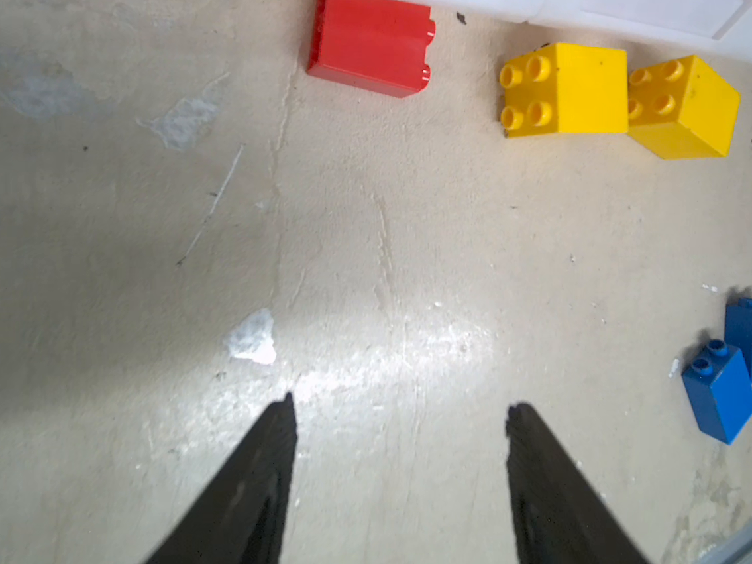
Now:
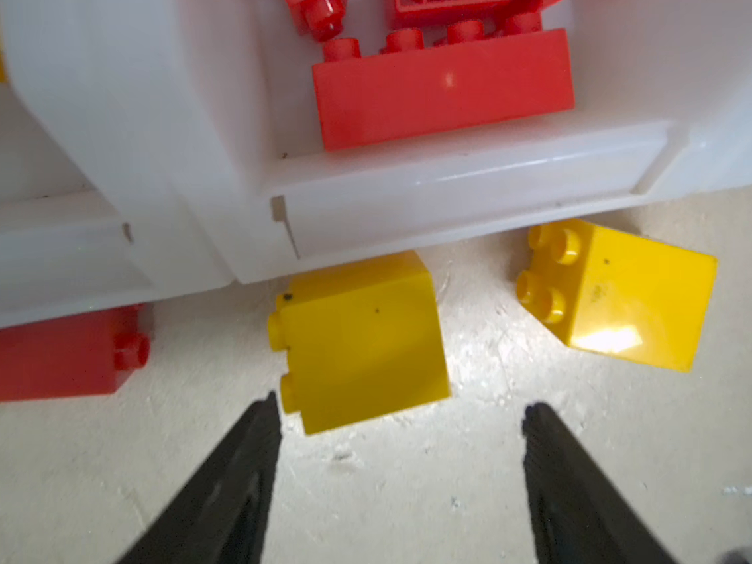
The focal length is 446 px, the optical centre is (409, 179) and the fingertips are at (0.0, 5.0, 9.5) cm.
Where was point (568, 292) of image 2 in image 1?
[675, 94]
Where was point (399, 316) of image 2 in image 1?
[612, 70]
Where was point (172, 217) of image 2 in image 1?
out of view
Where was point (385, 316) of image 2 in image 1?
[604, 68]
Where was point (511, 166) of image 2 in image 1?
out of view
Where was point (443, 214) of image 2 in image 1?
[641, 14]
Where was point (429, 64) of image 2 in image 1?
out of view
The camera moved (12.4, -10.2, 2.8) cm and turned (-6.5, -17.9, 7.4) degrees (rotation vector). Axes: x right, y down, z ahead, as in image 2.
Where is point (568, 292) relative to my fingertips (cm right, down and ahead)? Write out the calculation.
Match in image 1: (675, 94)
Lens distortion: small
Without the rotation = (675, 94) rotated by (6.5, 17.9, -7.4) degrees = (911, -52)
Disparity in y = -52 - 292 = -344 px
Pixels from centre = -52 - 179 = -231 px
Depth = (focal length * move down - pixels from centre * move ahead) / disparity = (446 * (-10.2) - (-231) * 2.8) / (-344) = (-4549.2 - (-646.8)) / (-344) = -3902.4 / (-344) = 11.3 cm
Right of the camera: about 4.1 cm
Down from the camera: about 2.7 cm
Offset = (right, down, depth) - fingertips = (4.1, 2.7, 11.3) - (0.0, 5.0, 9.5) = (4.1, -2.3, 1.8) cm
Between the fingers? no
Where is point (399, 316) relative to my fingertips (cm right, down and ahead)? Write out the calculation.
Match in image 1: (612, 70)
Lens distortion: small
Without the rotation = (612, 70) rotated by (6.5, 17.9, -7.4) degrees = (805, -62)
Disparity in x = 805 - 399 = 406 px
Pixels from centre = 805 - 409 = 396 px
Depth = (focal length * move right - pixels from centre * move ahead) / disparity = (446 * 12.4 - 396 * 2.8) / 406 = (5530.4 - 1108.8) / 406 = 4421.6 / 406 = 10.9 cm
Right of the camera: about -0.2 cm
Down from the camera: about 3.1 cm
Offset = (right, down, depth) - fingertips = (-0.2, 3.1, 10.9) - (0.0, 5.0, 9.5) = (-0.2, -1.9, 1.4) cm
Between the fingers? no
